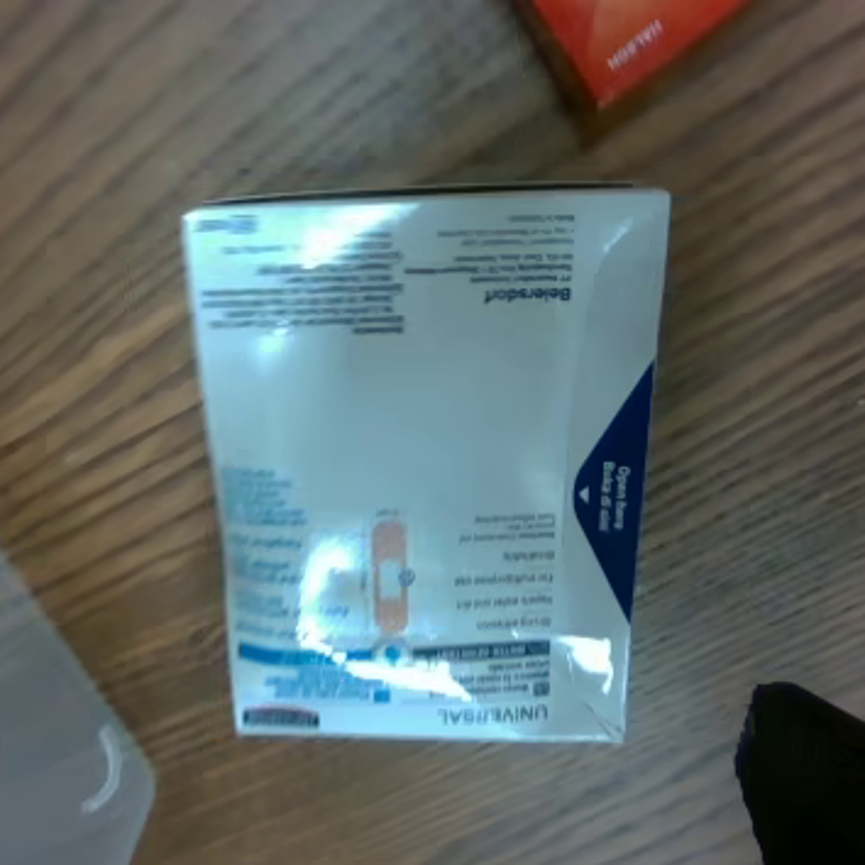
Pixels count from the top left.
[request] Which of the red packet and the box at <426, 318> sits nearer to my fingertips?
[reply] I'd say the box.
